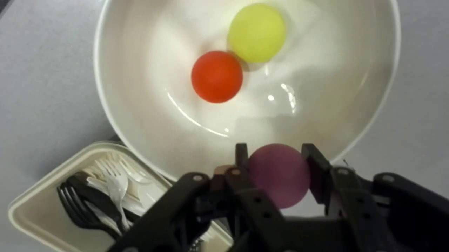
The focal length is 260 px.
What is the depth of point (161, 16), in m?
0.169
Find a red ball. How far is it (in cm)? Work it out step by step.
Location: (216, 76)
Edges: (217, 50), (217, 103)
Apparent size = 103 - 50 = 53 px
Physical size ≈ 3.9 cm
Distance = focal length × physical size / apparent size = 260 × 3.9 / 53 = 19.1 cm
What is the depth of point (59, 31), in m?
0.203
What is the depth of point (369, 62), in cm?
18.0
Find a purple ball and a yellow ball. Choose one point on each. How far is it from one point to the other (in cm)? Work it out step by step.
Purple ball: at (279, 177), depth ≈ 14.0 cm
Yellow ball: at (257, 33), depth ≈ 17.1 cm
Difference across the image ≈ 9.0 cm
Depth difference = 17.1 - 14.0 = 3.1 cm
Straight-line distance = √(difference across the image² + depth difference²) = √(9.0² + 3.1²) = 9.5 cm
